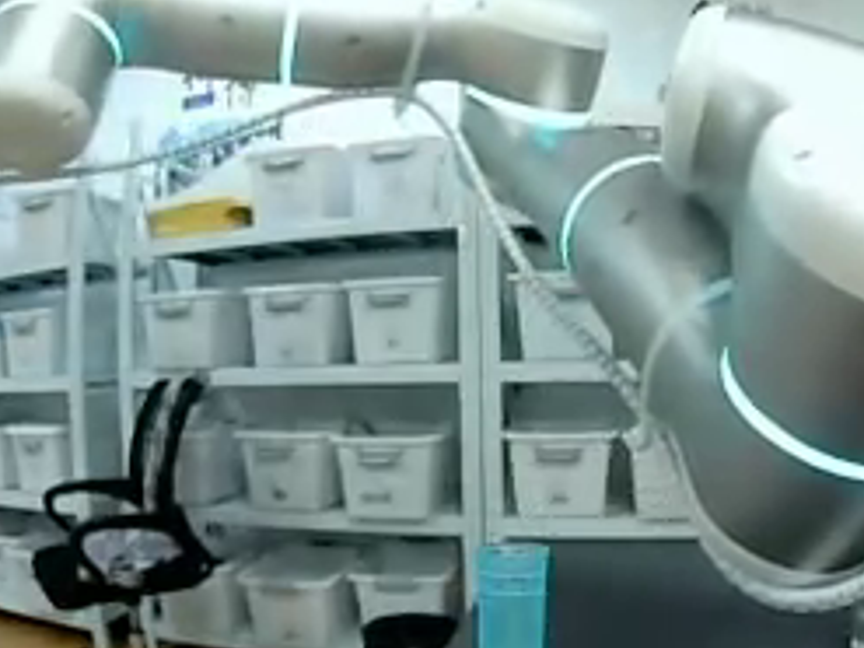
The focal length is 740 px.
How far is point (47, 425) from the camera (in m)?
2.26
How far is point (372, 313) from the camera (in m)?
2.02
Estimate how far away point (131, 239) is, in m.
2.18
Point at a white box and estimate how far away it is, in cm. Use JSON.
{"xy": [404, 313], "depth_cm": 200.1}
